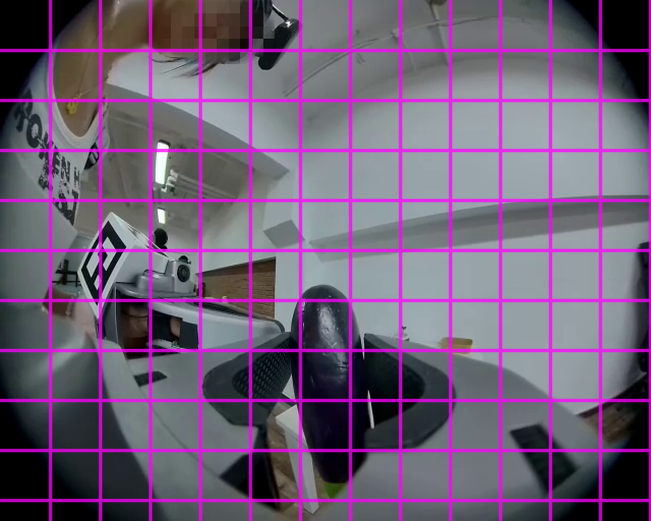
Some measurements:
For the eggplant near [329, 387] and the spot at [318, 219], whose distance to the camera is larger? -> the spot at [318, 219]
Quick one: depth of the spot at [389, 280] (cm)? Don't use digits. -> one hundred two centimetres
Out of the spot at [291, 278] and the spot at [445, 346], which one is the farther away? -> the spot at [291, 278]
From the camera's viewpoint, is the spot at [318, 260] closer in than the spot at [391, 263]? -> no
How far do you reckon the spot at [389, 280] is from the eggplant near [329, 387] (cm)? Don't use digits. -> one hundred four centimetres
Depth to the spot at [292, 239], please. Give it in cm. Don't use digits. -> one hundred thirty-seven centimetres
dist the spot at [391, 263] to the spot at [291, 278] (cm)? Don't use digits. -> eighty-six centimetres
